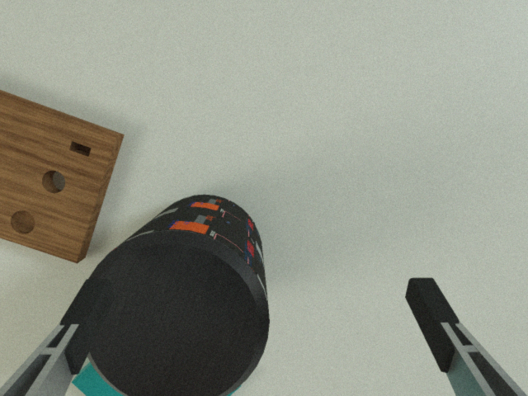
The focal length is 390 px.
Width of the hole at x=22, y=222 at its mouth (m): 0.015 m
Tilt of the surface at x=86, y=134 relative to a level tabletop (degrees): 0°
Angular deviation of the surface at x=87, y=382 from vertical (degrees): 90°
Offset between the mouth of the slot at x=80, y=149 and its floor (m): 0.011 m
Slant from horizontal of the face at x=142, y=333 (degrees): 0°
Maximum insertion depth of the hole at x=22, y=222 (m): 0.005 m
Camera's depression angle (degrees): 82°
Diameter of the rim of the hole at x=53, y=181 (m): 0.014 m
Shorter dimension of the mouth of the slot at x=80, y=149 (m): 0.006 m
